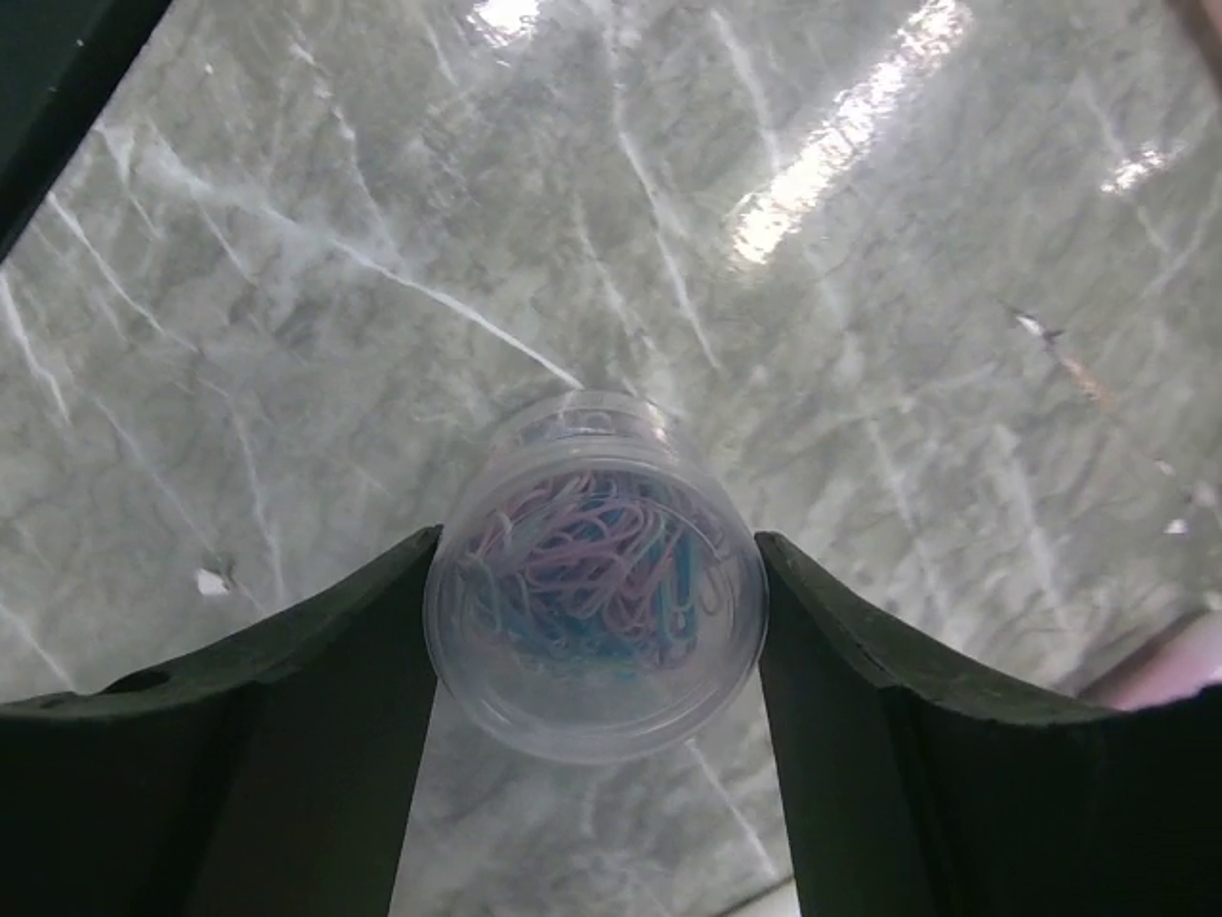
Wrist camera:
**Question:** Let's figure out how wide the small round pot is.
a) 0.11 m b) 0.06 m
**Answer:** b)

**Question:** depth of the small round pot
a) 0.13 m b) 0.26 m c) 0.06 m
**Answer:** a)

